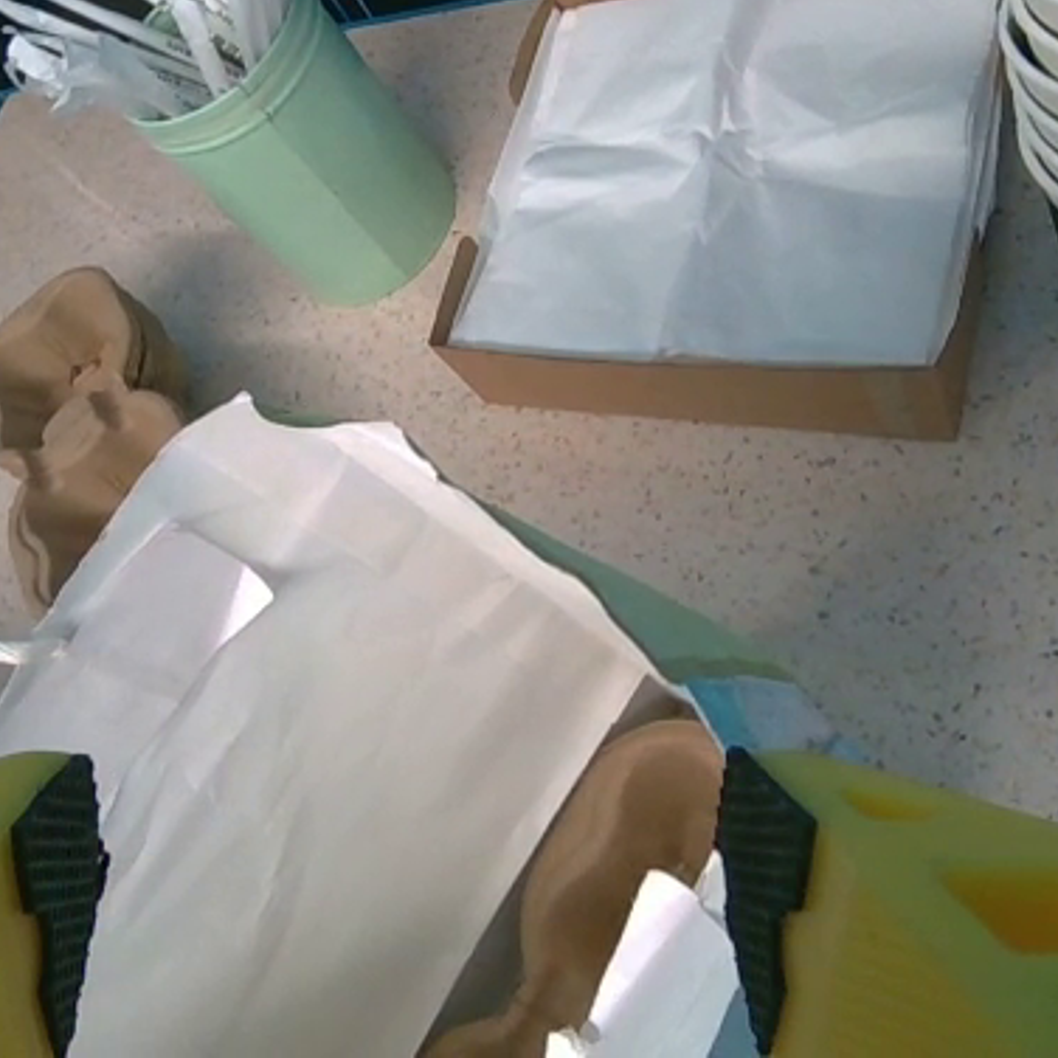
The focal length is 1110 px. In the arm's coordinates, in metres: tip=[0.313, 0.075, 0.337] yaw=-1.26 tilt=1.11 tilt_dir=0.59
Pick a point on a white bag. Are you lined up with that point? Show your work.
White bag: pixel (330, 749)
Spot straight below the gripper: (925, 1016)
Offset right in the image: about -0.113 m
Offset up in the image: about 0.059 m
Image right, in the arm's axes = (cos(yaw), sin(yaw)) = (cos(-1.26), sin(-1.26)) = (0.306, -0.952)
Image up, in the arm's axes = (-sin(yaw), cos(yaw)) = (0.952, 0.306)
Move = offset right * image right + offset up * image up = -0.113 * (0.306, -0.952) + 0.059 * (0.952, 0.306) = (0.022, 0.126) m
Goal = tip + move = (0.313, 0.075) + (0.022, 0.126) = (0.335, 0.201) m
Length of the move = sqrt(0.022^2 + 0.126^2) = 0.128 m
Lined up (within 0.02 m)? 0.128 >= 0.02, so no
